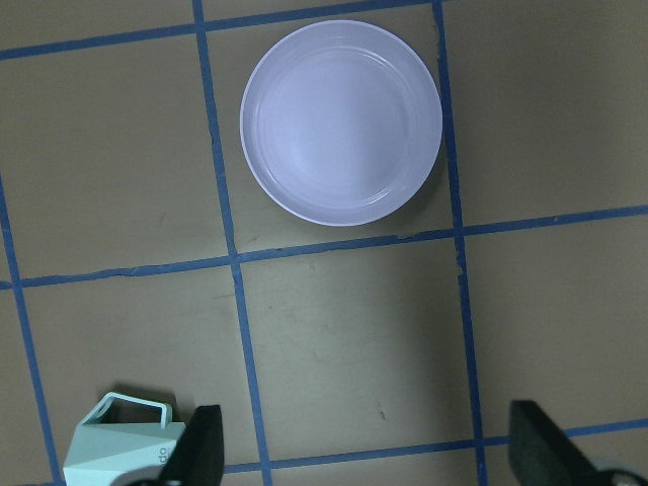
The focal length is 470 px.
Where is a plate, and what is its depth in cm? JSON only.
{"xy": [342, 120], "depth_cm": 48.5}
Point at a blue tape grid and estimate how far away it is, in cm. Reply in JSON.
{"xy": [198, 27], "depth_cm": 48.2}
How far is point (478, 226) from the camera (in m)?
0.500
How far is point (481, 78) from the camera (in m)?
0.482
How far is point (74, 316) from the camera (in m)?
0.519
